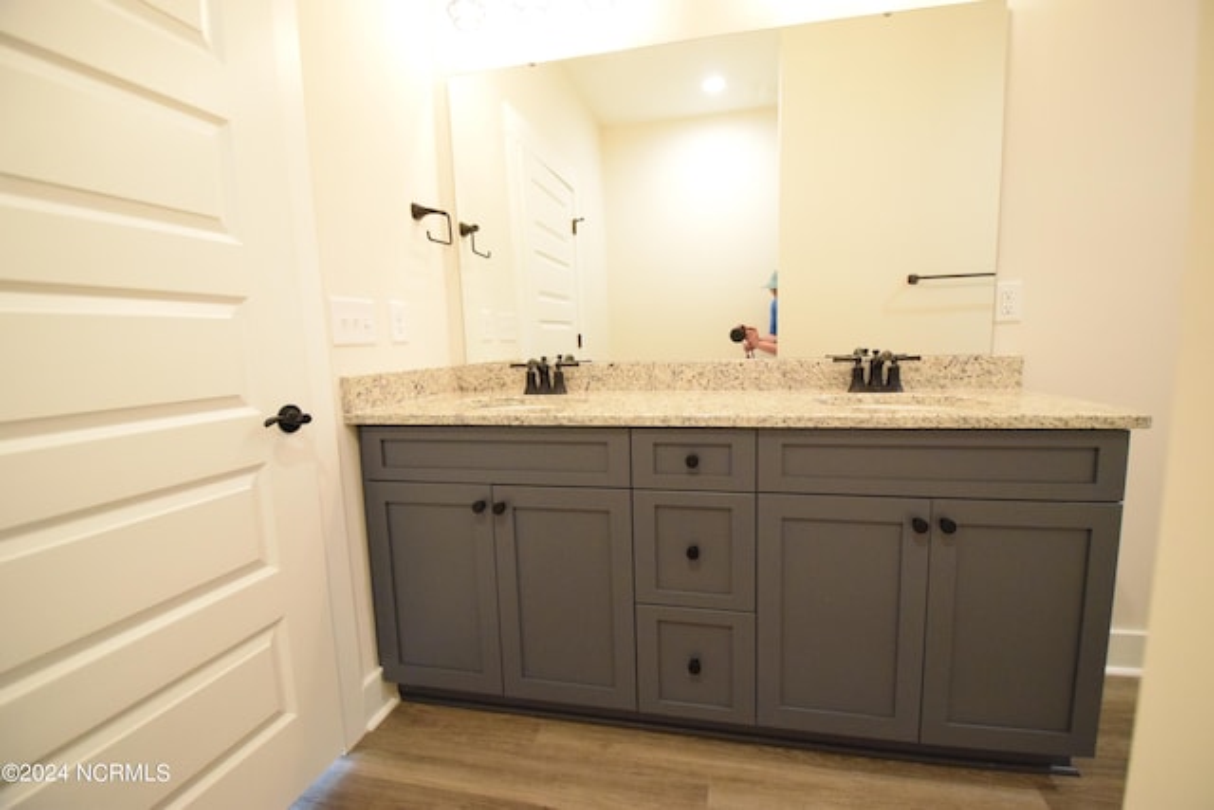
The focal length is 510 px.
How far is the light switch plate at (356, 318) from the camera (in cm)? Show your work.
Edge pixels: (353, 297), (353, 346)
Actual size ≈ 13.5 cm
Size in pixels = 346 − 297 = 49 px
Depth = focal length × actual size ÷ size in pixels = 510 × 13.5 ÷ 49 = 140.5 cm
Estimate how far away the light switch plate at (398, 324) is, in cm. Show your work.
Edge pixels: (397, 300), (401, 344)
Actual size ≈ 13.9 cm
Size in pixels = √((401 − 397)² + (344 − 300)²) = 44 px
Depth = focal length × actual size ÷ size in pixels = 510 × 13.9 ÷ 44 = 161.1 cm
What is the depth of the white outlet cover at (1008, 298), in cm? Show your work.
Edge pixels: (1009, 279), (1008, 323)
Actual size ≈ 13.5 cm
Size in pixels = √((1009 − 1008)² + (323 − 279)²) = 44 px
Depth = focal length × actual size ÷ size in pixels = 510 × 13.5 ÷ 44 = 156.5 cm
